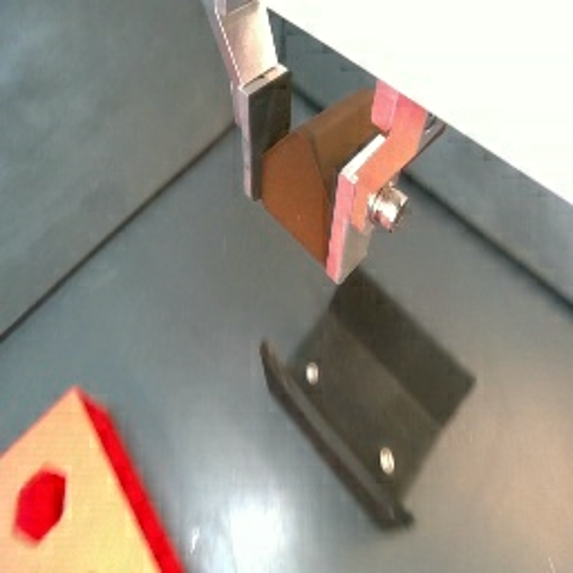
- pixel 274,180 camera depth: 14.5 cm
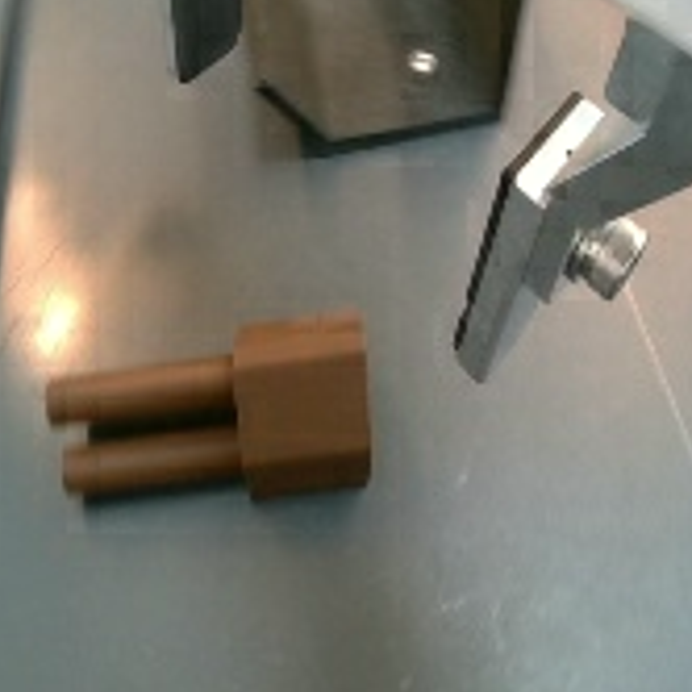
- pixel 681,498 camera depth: 22.0 cm
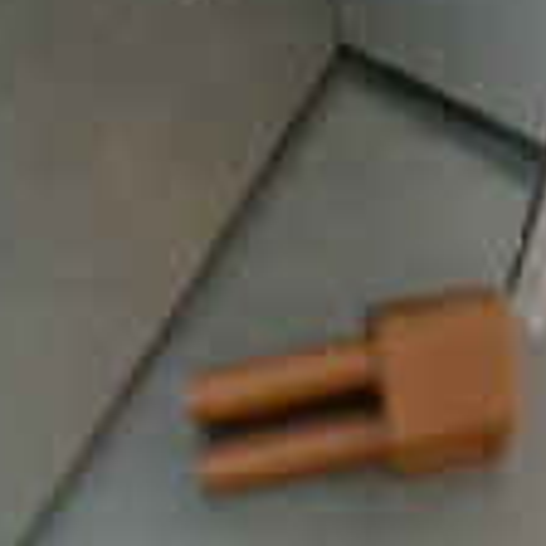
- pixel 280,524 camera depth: 24.5 cm
